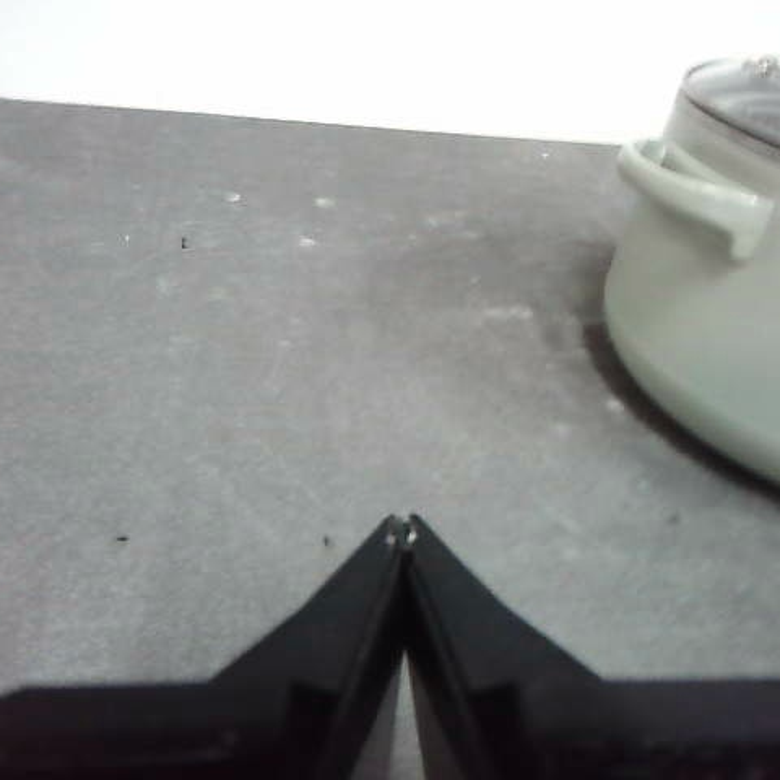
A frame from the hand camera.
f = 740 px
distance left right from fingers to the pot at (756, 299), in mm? right 138 mm
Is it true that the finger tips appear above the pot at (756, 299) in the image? no
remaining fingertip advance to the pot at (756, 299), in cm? 16.8 cm
